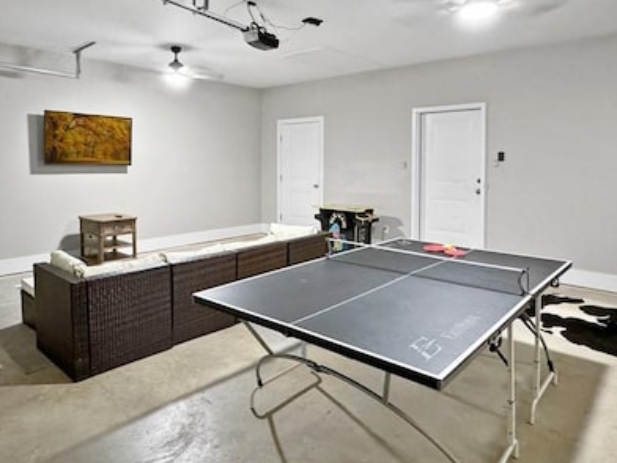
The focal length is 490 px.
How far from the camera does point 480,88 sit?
6100 millimetres

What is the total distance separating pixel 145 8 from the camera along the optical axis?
13.9ft

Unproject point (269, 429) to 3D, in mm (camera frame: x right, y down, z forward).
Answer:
(-200, 1005, 2399)

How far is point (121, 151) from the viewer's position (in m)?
6.51

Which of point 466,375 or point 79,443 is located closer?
point 79,443

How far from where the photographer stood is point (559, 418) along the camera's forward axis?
264 cm

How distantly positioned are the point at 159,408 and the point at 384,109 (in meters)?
5.44

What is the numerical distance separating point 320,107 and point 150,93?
2.54 meters

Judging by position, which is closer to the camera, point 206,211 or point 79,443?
point 79,443

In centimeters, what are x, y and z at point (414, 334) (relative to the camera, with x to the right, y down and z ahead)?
(39, 39, 184)

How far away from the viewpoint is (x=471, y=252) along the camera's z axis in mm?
3479

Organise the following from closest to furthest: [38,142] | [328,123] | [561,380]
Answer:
[561,380], [38,142], [328,123]

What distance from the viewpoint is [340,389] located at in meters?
2.85

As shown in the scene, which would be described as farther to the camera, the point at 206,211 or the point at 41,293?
the point at 206,211

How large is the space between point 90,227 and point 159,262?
317 centimetres

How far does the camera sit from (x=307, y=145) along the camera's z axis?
8.02m

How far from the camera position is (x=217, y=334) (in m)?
3.73

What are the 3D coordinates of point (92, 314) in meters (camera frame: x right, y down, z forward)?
(-1.34, 0.51, 2.87)

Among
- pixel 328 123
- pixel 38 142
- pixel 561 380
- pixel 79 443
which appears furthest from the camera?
pixel 328 123

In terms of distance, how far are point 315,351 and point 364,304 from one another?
4.60ft

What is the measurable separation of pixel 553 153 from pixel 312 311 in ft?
14.9

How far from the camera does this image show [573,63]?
215 inches

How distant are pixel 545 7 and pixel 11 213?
19.0 feet
